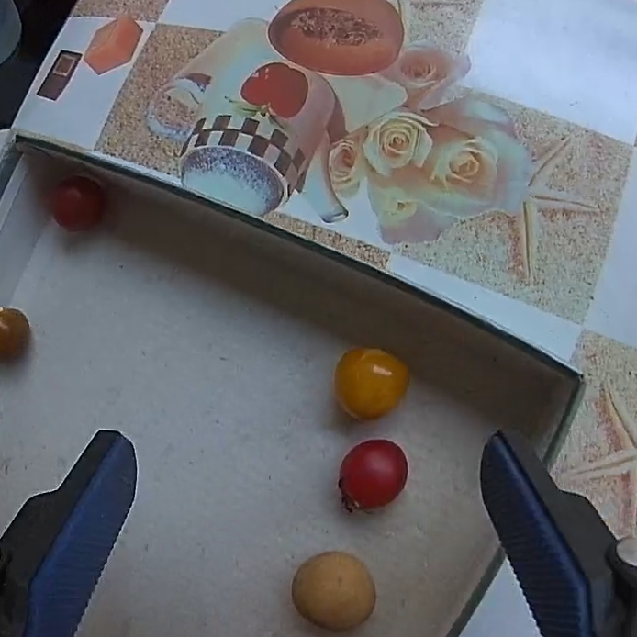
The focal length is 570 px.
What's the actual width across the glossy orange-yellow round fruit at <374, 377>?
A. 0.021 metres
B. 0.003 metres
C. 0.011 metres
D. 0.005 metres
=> A. 0.021 metres
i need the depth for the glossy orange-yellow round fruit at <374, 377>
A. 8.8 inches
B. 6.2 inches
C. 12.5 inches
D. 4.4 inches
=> B. 6.2 inches
